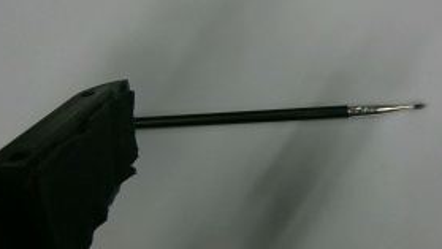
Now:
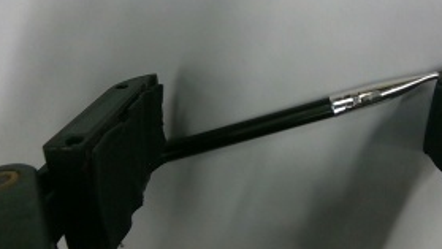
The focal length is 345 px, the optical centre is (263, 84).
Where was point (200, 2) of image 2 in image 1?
[282, 32]
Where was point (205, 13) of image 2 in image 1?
[283, 39]
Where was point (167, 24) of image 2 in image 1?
[259, 40]
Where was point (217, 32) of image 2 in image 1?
[288, 51]
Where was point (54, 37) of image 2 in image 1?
[189, 33]
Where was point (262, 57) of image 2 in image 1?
[311, 71]
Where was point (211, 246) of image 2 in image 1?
[251, 186]
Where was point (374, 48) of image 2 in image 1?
[378, 80]
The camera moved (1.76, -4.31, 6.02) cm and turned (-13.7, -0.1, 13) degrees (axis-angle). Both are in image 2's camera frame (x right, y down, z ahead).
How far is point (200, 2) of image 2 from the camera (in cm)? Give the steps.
Match in image 1: (282, 32)
Lens distortion: small
Corrected for the turn = (282, 32) rotated by (13.7, 0.1, -13) degrees = (261, -60)
Disparity in y = -60 - 2 = -62 px
Pixels from centre = -60 - 84 = -144 px
Depth = (focal length * move down - pixels from centre * move ahead) / disparity = (345 * (-4.31) - (-144) * 6.02) / (-62) = (-1486.95 - (-866.88)) / (-62) = -620.07 / (-62) = 10.0 cm
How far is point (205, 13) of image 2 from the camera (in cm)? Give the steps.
Match in image 1: (283, 39)
Lens distortion: small
Corrected for the turn = (283, 39) rotated by (13.7, 0.1, -13) degrees = (264, -52)
Disparity in y = -52 - 13 = -65 px
Pixels from centre = -52 - 84 = -136 px
Depth = (focal length * move down - pixels from centre * move ahead) / disparity = (345 * (-4.31) - (-136) * 6.02) / (-65) = (-1486.95 - (-818.72)) / (-65) = -668.23 / (-65) = 10.3 cm
